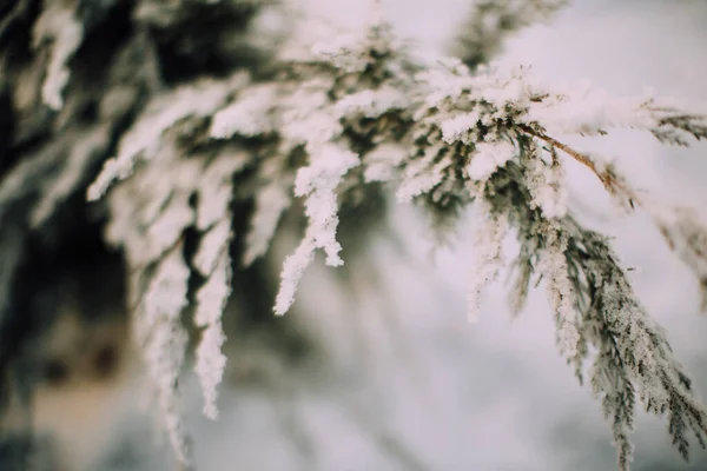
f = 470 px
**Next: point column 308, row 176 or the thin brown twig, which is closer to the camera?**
the thin brown twig

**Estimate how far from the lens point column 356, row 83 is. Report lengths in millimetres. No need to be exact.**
218 millimeters

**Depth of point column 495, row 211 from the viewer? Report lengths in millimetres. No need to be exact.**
180 millimeters

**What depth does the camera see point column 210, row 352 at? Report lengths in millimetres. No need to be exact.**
201 millimeters

